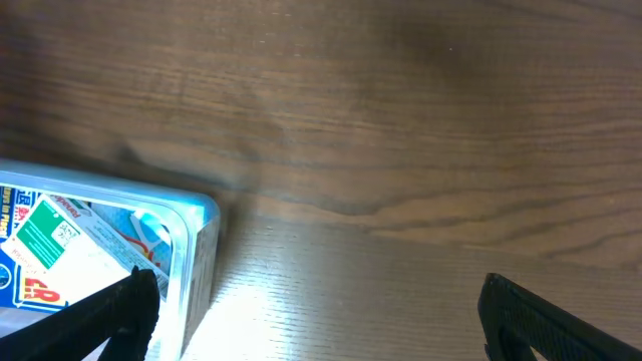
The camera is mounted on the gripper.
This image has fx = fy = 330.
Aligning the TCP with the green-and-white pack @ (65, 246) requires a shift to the left.
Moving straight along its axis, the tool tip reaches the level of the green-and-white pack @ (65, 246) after 10.0 centimetres.
